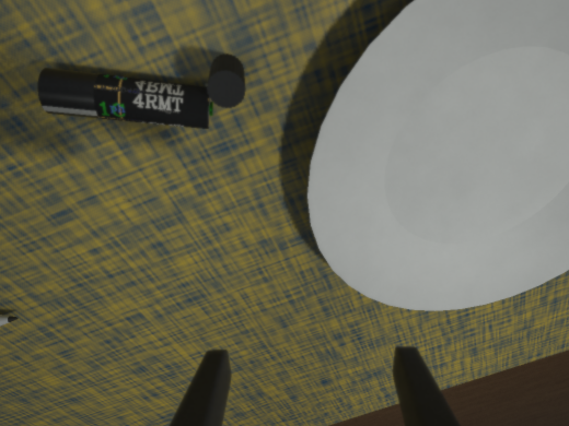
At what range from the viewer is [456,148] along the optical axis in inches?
7.85

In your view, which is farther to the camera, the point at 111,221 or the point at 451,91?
the point at 111,221

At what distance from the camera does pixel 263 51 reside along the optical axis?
0.540ft

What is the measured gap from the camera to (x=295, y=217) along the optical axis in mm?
221

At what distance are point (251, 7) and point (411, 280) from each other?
18.7 centimetres

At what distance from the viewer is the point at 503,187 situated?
219mm

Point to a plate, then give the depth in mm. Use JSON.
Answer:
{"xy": [492, 130], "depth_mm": 195}

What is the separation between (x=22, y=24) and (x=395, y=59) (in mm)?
151

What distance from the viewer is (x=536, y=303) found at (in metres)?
0.30

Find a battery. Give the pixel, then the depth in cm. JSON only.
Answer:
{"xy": [124, 98], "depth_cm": 15.4}

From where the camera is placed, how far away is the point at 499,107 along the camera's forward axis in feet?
0.61

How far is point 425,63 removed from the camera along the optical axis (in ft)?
0.54

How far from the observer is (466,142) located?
0.649 ft

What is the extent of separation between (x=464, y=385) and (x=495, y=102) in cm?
220.3

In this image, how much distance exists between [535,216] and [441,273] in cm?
7.1

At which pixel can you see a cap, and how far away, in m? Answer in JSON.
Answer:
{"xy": [227, 81], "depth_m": 0.145}

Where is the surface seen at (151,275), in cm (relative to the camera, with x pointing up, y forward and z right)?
(-3.9, 23.6, -8.3)

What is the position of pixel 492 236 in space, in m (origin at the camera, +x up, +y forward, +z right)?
(-0.016, 0.243, 0.141)
